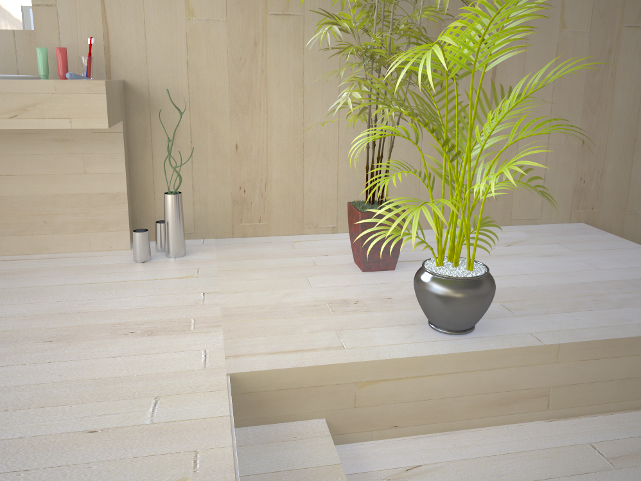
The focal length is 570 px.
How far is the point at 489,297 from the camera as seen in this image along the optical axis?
5.78ft

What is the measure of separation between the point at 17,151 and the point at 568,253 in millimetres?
2528

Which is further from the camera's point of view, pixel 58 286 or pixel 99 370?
pixel 58 286

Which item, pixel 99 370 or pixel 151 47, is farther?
pixel 151 47

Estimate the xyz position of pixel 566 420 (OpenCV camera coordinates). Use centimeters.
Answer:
(79, 57, 185)

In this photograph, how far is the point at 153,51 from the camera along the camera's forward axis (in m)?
2.56

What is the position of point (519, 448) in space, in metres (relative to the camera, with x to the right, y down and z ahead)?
(0.59, 0.61, 1.71)

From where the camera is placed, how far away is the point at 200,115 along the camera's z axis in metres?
2.68

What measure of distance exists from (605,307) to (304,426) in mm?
1181

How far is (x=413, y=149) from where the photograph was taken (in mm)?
2938

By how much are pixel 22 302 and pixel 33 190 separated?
67 centimetres

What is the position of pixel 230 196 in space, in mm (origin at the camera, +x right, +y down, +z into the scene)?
(-448, -217, 2813)

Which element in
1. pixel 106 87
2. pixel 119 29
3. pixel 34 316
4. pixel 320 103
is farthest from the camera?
pixel 320 103

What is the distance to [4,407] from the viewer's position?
1.42 metres

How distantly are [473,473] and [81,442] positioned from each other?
1019 mm

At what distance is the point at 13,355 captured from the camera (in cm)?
167

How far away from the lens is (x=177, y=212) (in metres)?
2.50

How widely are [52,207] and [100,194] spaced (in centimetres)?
21

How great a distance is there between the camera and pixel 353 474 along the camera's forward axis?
160cm

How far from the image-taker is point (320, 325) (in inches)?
74.2

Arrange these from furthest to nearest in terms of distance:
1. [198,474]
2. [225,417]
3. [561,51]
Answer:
[561,51] > [225,417] > [198,474]

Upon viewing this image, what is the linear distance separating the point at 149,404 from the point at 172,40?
5.76 ft

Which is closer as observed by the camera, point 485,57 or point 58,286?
point 58,286
